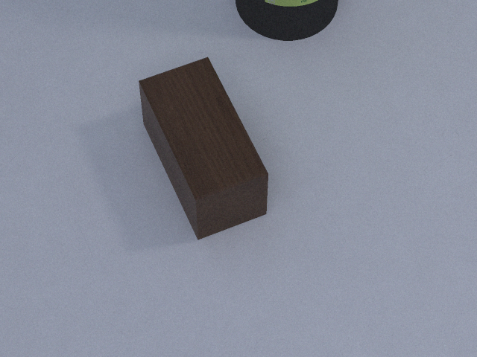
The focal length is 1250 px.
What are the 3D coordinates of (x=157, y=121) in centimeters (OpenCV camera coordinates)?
(-5.2, -3.7, 80.8)

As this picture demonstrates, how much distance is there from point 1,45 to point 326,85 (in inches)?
9.32

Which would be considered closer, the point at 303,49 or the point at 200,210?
the point at 200,210

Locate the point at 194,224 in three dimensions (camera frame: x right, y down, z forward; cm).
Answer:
(-2.8, 3.0, 81.2)

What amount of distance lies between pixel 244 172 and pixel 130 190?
9.6 cm

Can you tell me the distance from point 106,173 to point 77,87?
0.075m

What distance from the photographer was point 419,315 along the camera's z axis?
796mm

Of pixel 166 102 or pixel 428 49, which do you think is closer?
pixel 166 102

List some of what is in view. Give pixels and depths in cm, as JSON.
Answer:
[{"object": "block", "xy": [203, 148], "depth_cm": 79.4}]

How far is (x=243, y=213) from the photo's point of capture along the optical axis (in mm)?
817

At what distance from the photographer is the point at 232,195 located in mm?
790

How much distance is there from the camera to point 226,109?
80.9 cm

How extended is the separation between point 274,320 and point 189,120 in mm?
140

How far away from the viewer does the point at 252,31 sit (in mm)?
910

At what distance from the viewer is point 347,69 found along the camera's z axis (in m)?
0.893

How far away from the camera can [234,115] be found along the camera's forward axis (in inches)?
31.77

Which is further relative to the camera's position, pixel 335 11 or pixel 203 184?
pixel 335 11

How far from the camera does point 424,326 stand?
79.2 cm
